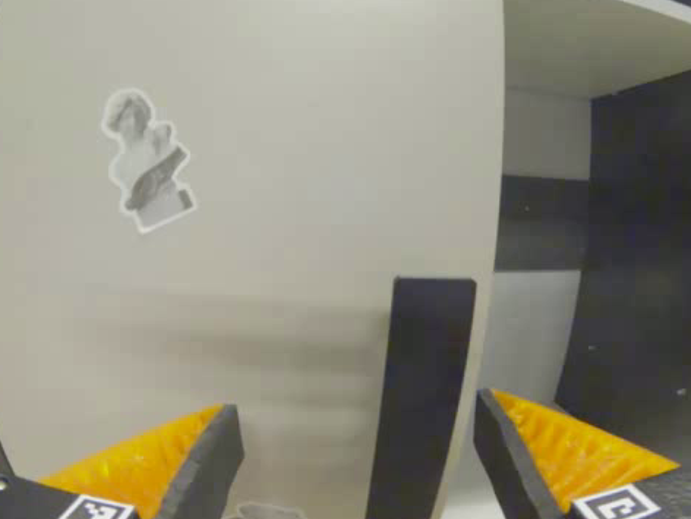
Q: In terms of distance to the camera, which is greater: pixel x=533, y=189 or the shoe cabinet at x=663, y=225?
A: Pixel x=533, y=189
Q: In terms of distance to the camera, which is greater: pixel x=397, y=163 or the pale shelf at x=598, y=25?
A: The pale shelf at x=598, y=25
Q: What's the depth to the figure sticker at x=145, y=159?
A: 17.8 centimeters
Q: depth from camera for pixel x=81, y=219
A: 17.9 centimeters
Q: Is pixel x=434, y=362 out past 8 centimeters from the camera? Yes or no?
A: Yes
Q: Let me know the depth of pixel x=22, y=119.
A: 16.7 centimeters
